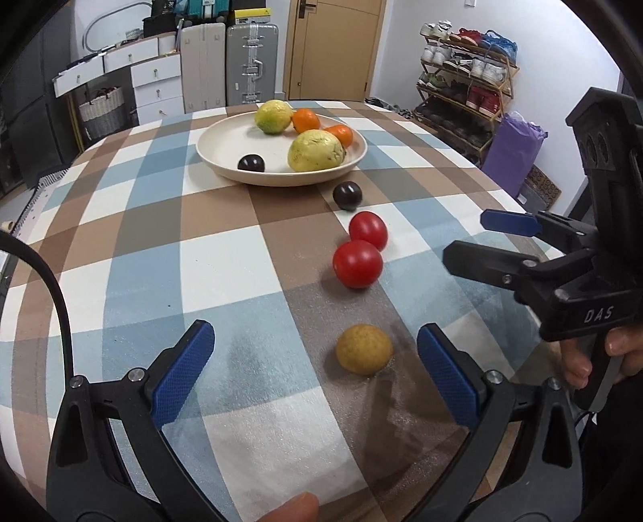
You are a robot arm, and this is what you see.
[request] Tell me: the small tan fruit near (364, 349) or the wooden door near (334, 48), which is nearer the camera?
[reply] It looks like the small tan fruit is nearer.
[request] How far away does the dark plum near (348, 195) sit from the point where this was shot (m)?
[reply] It's roughly 0.229 m from the lens.
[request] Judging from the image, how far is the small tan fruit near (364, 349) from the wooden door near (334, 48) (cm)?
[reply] Looks like 276.5 cm.
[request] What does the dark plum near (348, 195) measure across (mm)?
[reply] Probably around 29 mm.
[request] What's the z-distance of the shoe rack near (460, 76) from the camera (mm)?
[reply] Depth: 1164 mm.
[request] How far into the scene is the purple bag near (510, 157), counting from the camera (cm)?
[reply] Looks like 107.9 cm.
